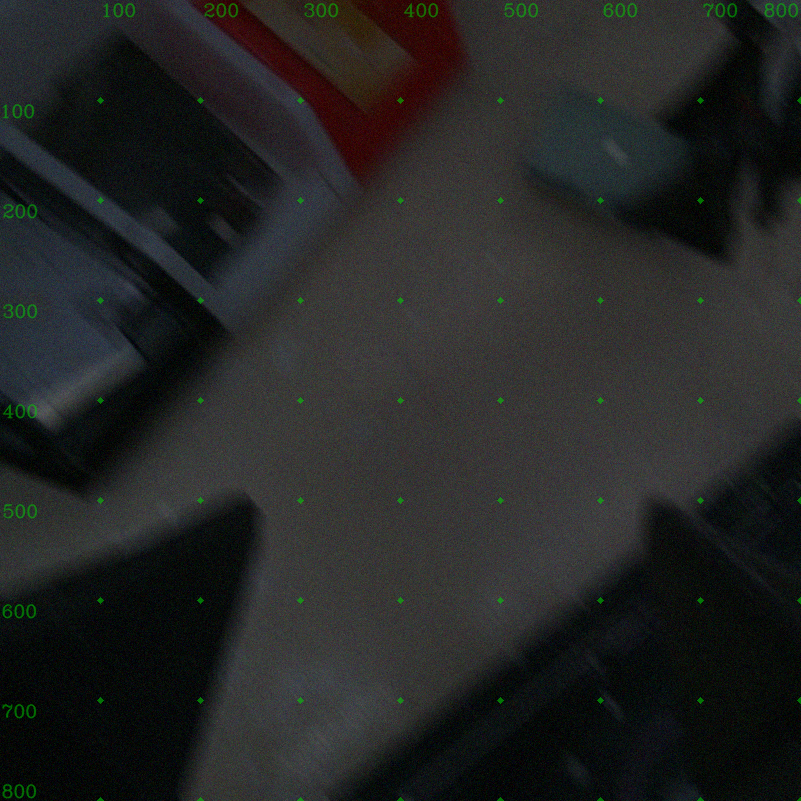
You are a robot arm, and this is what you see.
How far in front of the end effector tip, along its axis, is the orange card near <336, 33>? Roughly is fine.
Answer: roughly 40 cm
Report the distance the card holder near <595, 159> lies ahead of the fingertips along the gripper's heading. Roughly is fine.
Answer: roughly 31 cm
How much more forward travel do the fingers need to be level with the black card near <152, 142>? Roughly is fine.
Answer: roughly 30 cm
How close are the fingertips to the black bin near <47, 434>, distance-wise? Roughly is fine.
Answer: roughly 32 cm
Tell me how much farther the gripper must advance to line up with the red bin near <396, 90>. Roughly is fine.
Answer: roughly 34 cm
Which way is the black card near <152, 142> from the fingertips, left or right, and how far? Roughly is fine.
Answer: 19 cm to the left
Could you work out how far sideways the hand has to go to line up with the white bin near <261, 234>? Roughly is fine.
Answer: 12 cm to the left
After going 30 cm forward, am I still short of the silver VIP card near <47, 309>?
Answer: no
